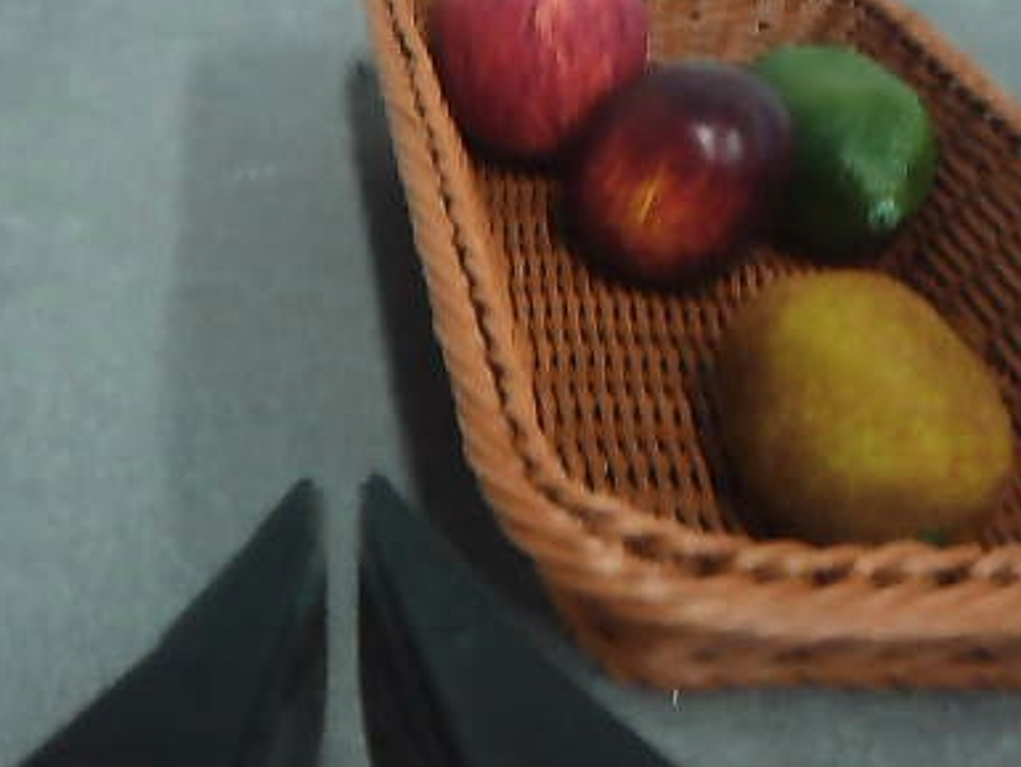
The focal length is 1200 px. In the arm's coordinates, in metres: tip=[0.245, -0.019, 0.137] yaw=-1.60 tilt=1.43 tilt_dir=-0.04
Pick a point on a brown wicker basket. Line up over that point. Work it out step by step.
Brown wicker basket: at (579, 370)
Spot straight below the gripper: below the picture
Error right in the picture ≈ 0.070 m
Error up in the picture ≈ 0.167 m
Picture right, in the arm's axes = (cos(yaw), sin(yaw)) = (cos(-1.60), sin(-1.60)) = (-0.029, -1.000)
Picture up, in the arm's axes = (-sin(yaw), cos(yaw)) = (1.000, -0.029)
Move = error right · picture right + error up · picture up = 0.070 · (-0.029, -1.000) + 0.167 · (1.000, -0.029) = (0.165, -0.075) m
Target = tip + move = (0.245, -0.019) + (0.165, -0.075) = (0.410, -0.094) m
Distance to move = √(0.165² + (-0.075)²) = 0.181 m
Already lined up (within 0.02 m)? 0.181 ≥ 0.02, so no
